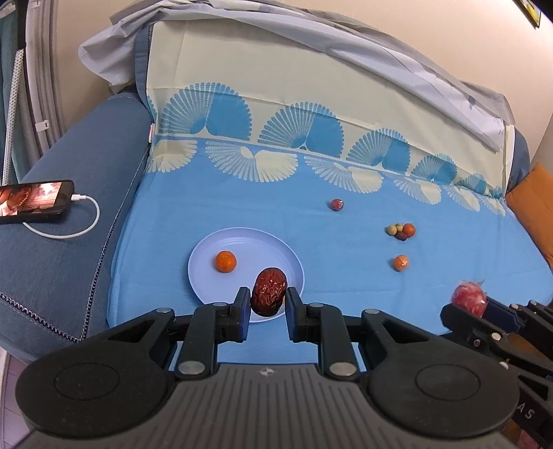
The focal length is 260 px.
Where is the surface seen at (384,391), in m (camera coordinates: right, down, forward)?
(0.028, 0.039, 0.048)

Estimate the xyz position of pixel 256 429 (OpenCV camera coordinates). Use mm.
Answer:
(-2, 40, 40)

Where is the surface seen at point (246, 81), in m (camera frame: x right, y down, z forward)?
(-0.063, -0.414, 0.627)

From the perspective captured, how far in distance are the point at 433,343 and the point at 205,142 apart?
2.424 feet

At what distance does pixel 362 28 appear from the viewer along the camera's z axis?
0.61 m

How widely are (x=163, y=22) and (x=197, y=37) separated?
0.12 meters

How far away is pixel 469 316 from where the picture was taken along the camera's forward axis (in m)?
0.12

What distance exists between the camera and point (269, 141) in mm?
743

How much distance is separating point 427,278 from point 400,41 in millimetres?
802

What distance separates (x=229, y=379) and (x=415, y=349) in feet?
0.18

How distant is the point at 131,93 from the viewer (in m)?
0.59

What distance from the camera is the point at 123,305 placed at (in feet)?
1.12

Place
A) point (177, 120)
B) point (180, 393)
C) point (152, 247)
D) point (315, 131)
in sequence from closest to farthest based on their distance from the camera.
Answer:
point (180, 393)
point (152, 247)
point (177, 120)
point (315, 131)

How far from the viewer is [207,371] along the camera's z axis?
0.192 feet

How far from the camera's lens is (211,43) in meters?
0.55

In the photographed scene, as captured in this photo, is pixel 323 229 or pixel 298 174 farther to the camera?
pixel 298 174

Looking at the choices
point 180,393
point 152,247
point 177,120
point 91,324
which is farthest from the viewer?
point 177,120

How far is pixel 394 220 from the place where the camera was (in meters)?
0.66

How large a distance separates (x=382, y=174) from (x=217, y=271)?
68.5 cm

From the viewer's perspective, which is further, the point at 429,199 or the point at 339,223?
the point at 429,199

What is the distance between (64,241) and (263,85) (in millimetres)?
625

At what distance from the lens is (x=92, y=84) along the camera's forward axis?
2.212ft

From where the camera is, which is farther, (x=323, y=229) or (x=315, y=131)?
(x=315, y=131)
